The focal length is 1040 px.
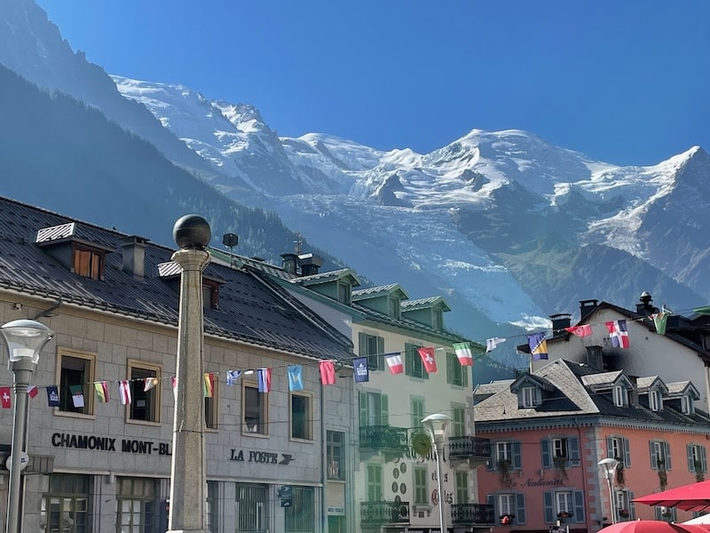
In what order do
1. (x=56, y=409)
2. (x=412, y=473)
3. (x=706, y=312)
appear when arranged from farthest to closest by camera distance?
1. (x=412, y=473)
2. (x=706, y=312)
3. (x=56, y=409)

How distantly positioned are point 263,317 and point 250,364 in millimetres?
3609

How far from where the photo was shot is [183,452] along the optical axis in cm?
1371

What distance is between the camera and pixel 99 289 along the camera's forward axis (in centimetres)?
2880

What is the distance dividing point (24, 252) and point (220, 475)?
29.6 ft

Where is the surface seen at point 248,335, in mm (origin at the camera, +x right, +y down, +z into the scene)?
(-3415, 2196, 33250)

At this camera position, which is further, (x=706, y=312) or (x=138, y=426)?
(x=706, y=312)

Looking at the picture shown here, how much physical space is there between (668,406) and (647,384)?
3057 millimetres

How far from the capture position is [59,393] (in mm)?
26844

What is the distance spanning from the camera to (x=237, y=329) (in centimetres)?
3338

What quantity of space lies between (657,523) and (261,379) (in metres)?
14.2

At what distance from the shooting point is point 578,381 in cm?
5403

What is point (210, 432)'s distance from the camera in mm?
31594

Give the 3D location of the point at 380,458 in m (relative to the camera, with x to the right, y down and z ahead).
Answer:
(1.01, 7.65, 41.44)

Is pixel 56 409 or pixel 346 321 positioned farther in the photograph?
pixel 346 321

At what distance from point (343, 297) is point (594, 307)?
27.6 metres

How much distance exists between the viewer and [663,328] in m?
27.8

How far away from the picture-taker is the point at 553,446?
52.0 metres

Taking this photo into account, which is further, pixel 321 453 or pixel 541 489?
pixel 541 489

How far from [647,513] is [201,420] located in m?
44.3

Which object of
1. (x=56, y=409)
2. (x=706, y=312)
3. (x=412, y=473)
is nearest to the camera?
(x=56, y=409)

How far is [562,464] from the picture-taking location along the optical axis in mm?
51562

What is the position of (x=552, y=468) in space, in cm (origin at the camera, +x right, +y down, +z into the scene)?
(983, 1005, 5181)
